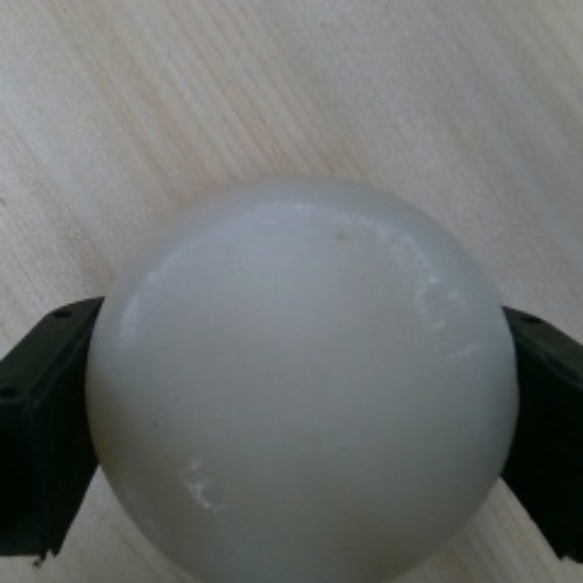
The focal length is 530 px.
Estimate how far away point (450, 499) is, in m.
0.07
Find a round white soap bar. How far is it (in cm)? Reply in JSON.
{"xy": [302, 394], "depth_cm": 6.9}
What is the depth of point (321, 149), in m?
0.11
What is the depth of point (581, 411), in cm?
6.8
